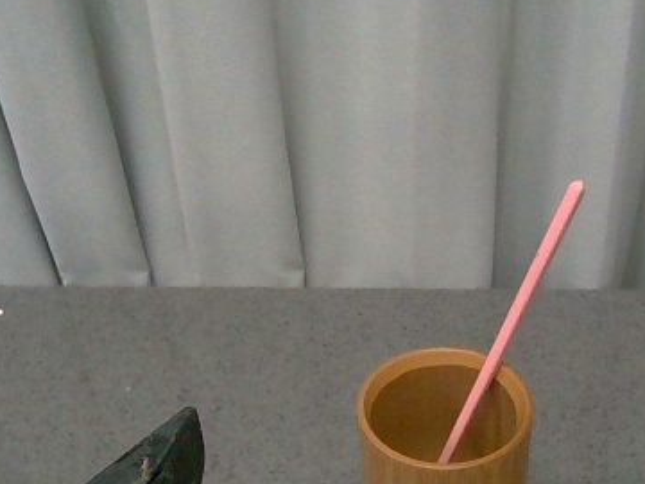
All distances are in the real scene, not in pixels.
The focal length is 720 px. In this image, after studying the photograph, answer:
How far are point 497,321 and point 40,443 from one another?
0.349 m

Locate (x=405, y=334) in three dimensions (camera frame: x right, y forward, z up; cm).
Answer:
(6.8, 57.4, -7.5)

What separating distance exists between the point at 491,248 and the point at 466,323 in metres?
0.083

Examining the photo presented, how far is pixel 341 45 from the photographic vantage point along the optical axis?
1.844 feet

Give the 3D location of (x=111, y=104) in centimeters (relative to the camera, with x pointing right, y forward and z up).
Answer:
(-17.0, 61.6, 11.2)

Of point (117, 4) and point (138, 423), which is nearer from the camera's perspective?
point (138, 423)

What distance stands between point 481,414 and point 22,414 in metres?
0.349

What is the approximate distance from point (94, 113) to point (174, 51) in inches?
3.82

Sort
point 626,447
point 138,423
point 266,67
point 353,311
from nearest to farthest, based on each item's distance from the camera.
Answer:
point 626,447
point 138,423
point 266,67
point 353,311

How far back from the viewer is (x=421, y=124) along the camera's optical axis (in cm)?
55.4

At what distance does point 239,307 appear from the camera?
2.062ft

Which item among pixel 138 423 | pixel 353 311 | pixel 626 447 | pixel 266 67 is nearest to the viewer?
pixel 626 447

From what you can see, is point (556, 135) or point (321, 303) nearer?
point (556, 135)

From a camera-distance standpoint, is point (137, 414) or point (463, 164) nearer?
point (137, 414)

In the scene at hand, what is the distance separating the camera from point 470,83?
544mm

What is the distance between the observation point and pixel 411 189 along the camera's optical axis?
588 millimetres

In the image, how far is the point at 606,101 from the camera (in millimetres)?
536

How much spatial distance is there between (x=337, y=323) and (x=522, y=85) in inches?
9.82

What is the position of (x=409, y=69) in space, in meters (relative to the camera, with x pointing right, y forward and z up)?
(0.066, 0.538, 0.130)

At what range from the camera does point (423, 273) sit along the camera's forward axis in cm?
62.6

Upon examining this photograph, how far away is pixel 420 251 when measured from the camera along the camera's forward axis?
2.014ft

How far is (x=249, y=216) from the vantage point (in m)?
0.620

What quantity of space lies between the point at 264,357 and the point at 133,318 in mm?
133
